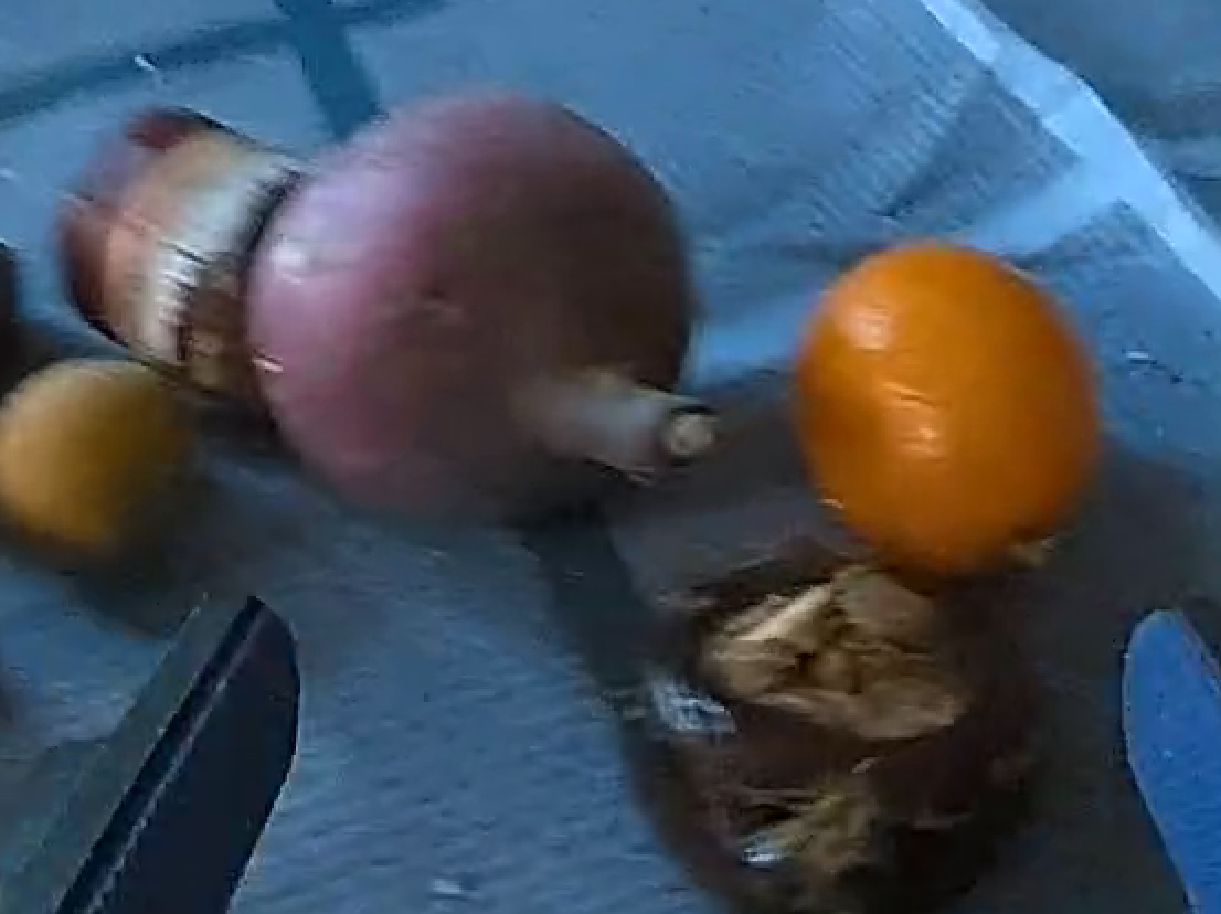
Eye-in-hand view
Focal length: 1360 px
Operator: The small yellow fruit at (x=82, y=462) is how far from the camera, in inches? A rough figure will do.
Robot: Somewhere near 6 in.
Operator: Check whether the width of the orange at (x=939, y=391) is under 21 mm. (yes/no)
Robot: No.
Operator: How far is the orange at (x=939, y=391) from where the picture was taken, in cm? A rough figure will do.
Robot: I'd say 15 cm.
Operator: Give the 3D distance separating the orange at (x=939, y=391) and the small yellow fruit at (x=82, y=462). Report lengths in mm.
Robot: About 100 mm apart.
